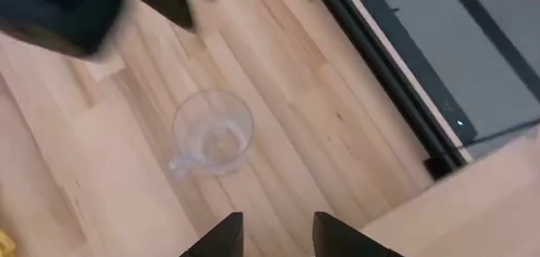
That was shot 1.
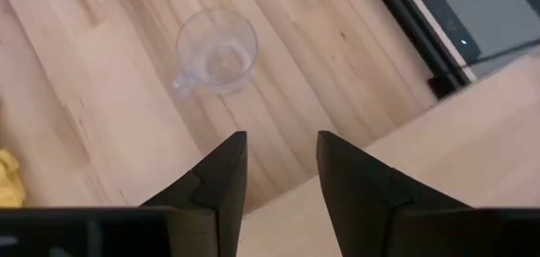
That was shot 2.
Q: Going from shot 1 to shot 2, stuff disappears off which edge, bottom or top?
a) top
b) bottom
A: a)
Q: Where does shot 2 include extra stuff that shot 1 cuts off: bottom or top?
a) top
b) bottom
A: b)
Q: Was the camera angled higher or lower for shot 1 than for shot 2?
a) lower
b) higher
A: b)
